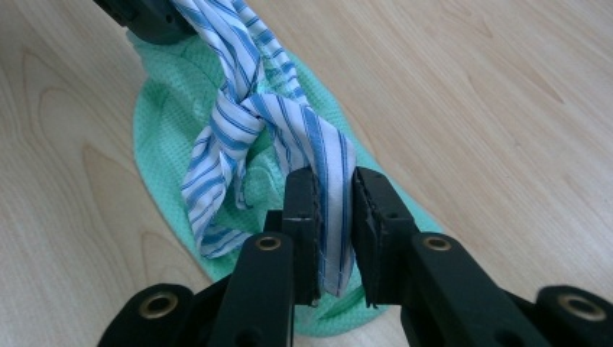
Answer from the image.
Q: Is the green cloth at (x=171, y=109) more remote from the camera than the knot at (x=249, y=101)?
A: Yes
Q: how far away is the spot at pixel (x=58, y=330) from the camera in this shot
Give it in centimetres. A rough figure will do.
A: 13 cm
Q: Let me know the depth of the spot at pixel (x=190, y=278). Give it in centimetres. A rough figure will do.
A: 14 cm
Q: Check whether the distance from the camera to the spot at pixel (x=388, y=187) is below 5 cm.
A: No
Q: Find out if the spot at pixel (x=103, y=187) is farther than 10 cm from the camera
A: Yes
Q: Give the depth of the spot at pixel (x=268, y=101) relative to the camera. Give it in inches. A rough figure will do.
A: 4 in
